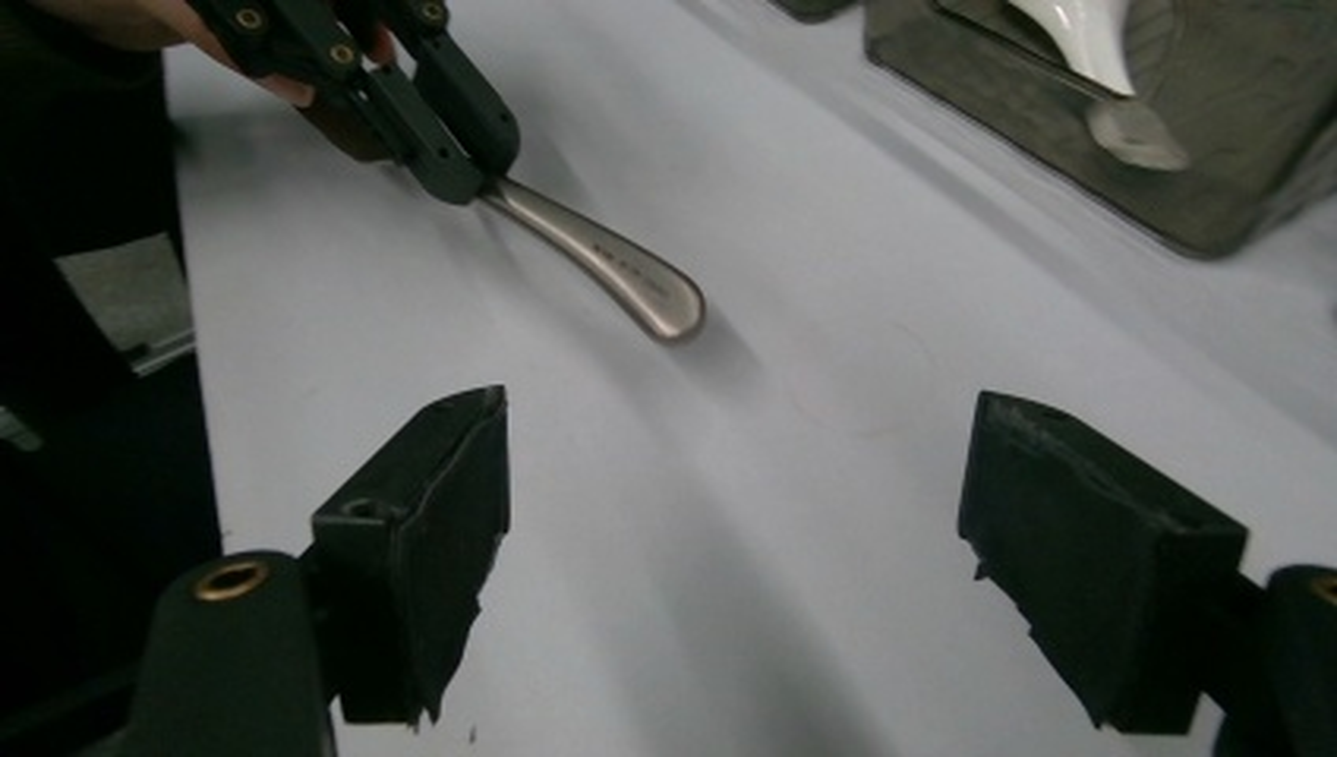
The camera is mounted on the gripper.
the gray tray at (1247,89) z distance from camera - 154 mm
